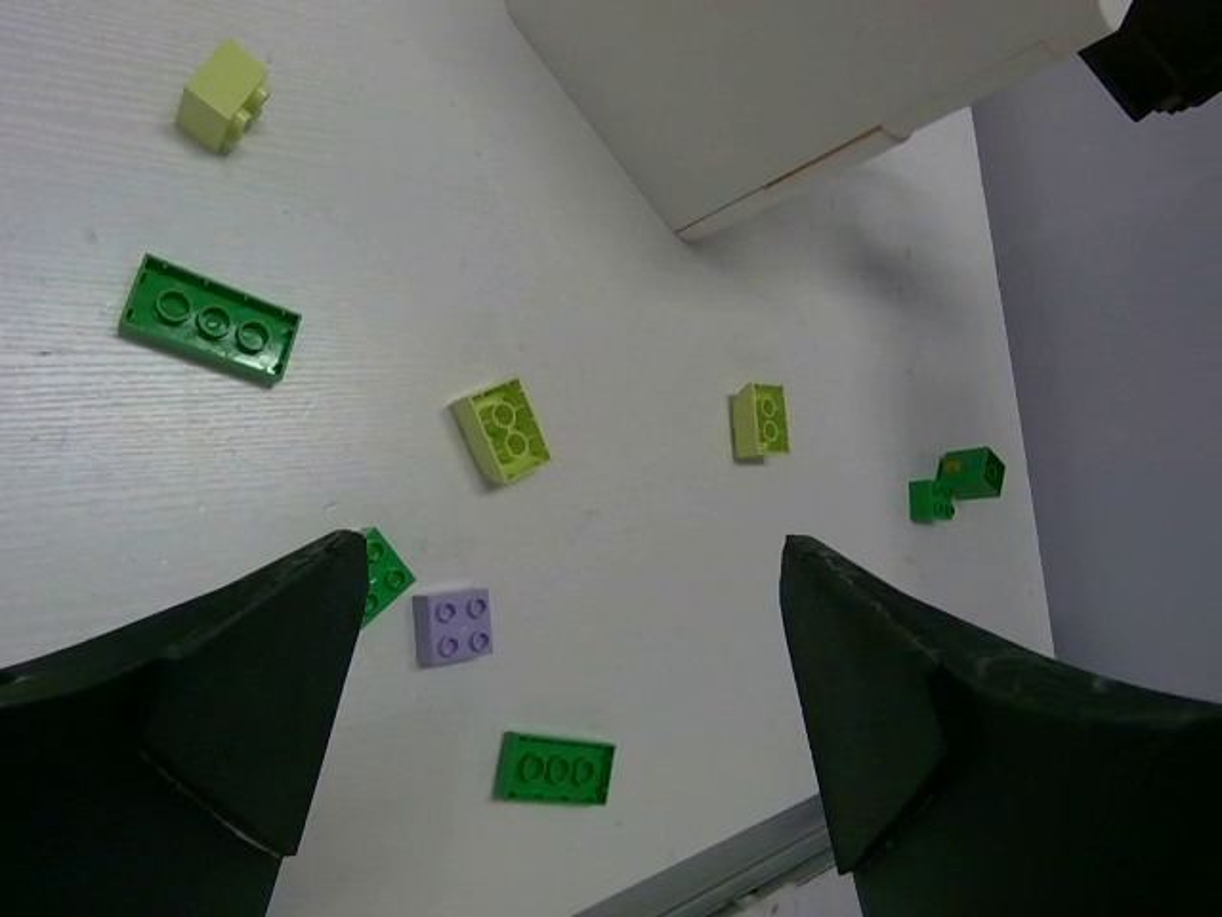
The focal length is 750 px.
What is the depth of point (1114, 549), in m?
0.744
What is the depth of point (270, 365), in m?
0.328
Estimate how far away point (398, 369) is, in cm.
36.8
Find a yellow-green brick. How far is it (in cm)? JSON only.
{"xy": [226, 94], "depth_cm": 30.4}
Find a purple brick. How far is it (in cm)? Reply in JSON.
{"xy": [451, 619], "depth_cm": 34.7}
